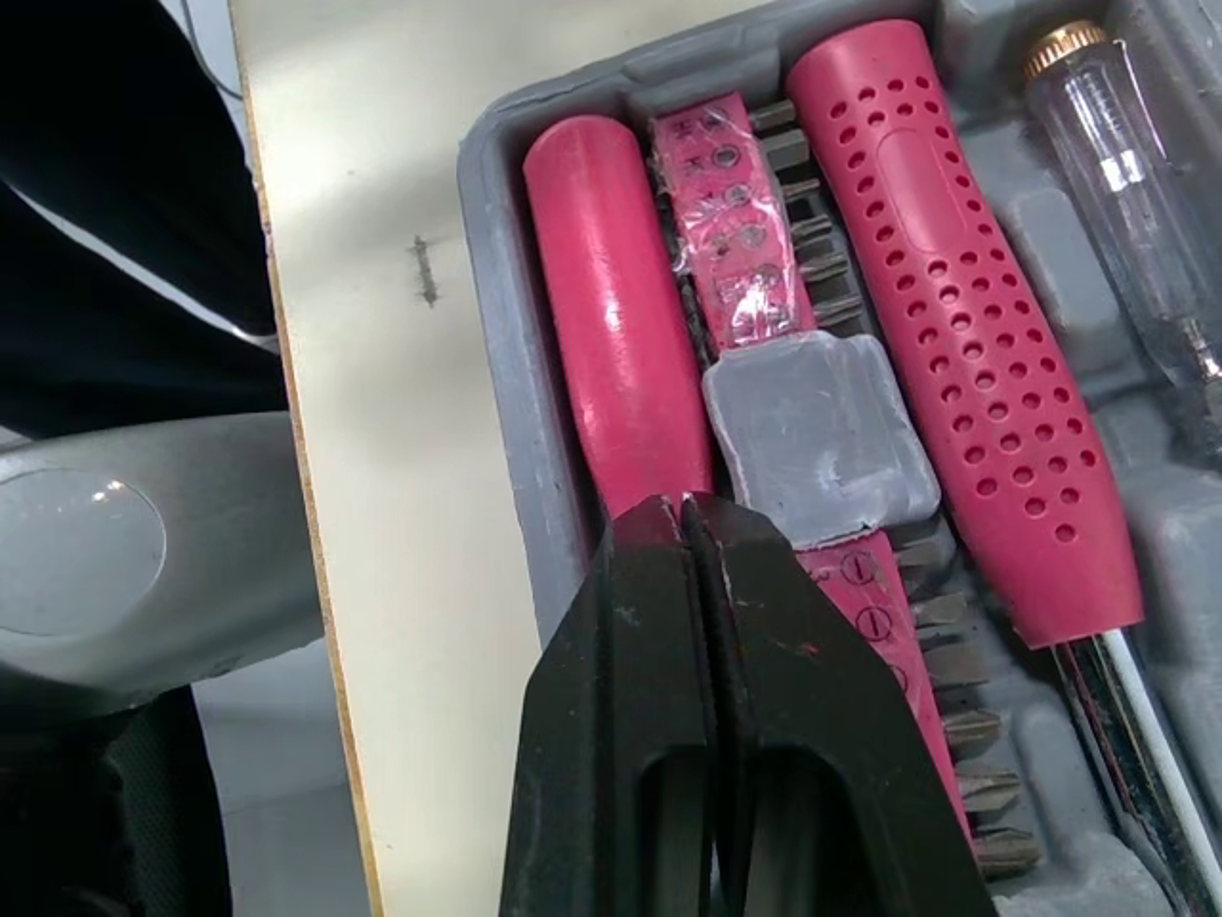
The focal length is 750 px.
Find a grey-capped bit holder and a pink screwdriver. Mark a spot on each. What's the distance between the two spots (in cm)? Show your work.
Grey-capped bit holder: at (814, 430), depth ≈ 10.4 cm
Pink screwdriver: at (611, 344), depth ≈ 11.3 cm
Difference across the image ≈ 3.1 cm
Depth difference = 11.3 − 10.4 = 0.9 cm
Straight-line distance = √(difference across the image² + depth difference²) = √(3.1² + 0.9²) = 3.2 cm
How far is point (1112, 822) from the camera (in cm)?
9.4
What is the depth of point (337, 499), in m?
0.135
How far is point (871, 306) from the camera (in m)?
0.119
